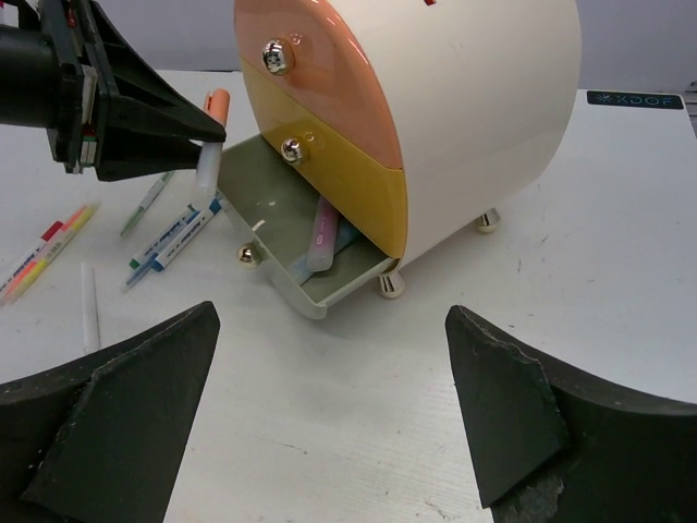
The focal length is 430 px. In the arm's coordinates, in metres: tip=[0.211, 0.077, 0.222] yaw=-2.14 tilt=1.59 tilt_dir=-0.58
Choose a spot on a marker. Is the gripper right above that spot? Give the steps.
Marker: at (207, 150)
Where the gripper would land: (375, 475)
Gap right in the picture ≈ -0.104 m
Gap up in the picture ≈ 0.183 m
Picture right, in the arm's axes = (cos(yaw), sin(yaw)) = (cos(-2.14), sin(-2.14)) = (-0.539, -0.842)
Picture up, in the arm's axes = (-sin(yaw), cos(yaw)) = (0.842, -0.539)
Move = gap right × picture right + gap up × picture up = -0.104 × (-0.539, -0.842) + 0.183 × (0.842, -0.539) = (0.210, -0.011) m
Goal = tip + move = (0.211, 0.077) + (0.210, -0.011) = (0.421, 0.066) m
Length of the move = √(0.210² + (-0.011)²) = 0.210 m
Lined up (within 0.02 m)? 0.210 ≥ 0.02, so no
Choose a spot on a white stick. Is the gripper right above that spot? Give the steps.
White stick: at (90, 305)
Where the gripper would land: (375, 475)
Gap right in the picture ≈ -0.287 m
Gap up in the picture ≈ 0.168 m
Picture right, in the arm's axes = (cos(yaw), sin(yaw)) = (cos(-2.14), sin(-2.14)) = (-0.539, -0.842)
Picture up, in the arm's axes = (-sin(yaw), cos(yaw)) = (0.842, -0.539)
Move = gap right × picture right + gap up × picture up = -0.287 × (-0.539, -0.842) + 0.168 × (0.842, -0.539) = (0.296, 0.151) m
Goal = tip + move = (0.211, 0.077) + (0.296, 0.151) = (0.507, 0.228) m
Length of the move = √(0.296² + 0.151²) = 0.332 m
Lined up (within 0.02 m)? 0.332 ≥ 0.02, so no
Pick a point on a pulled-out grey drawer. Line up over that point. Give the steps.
Pulled-out grey drawer: at (285, 234)
Where the gripper would land: (375, 475)
Gap right in the picture ≈ -0.079 m
Gap up in the picture ≈ 0.218 m
Picture right, in the arm's axes = (cos(yaw), sin(yaw)) = (cos(-2.14), sin(-2.14)) = (-0.539, -0.842)
Picture up, in the arm's axes = (-sin(yaw), cos(yaw)) = (0.842, -0.539)
Move = gap right × picture right + gap up × picture up = -0.079 × (-0.539, -0.842) + 0.218 × (0.842, -0.539) = (0.226, -0.051) m
Goal = tip + move = (0.211, 0.077) + (0.226, -0.051) = (0.437, 0.026) m
Length of the move = √(0.226² + (-0.051)²) = 0.232 m
Lined up before the move (within 0.02 m)? 0.232 ≥ 0.02, so no
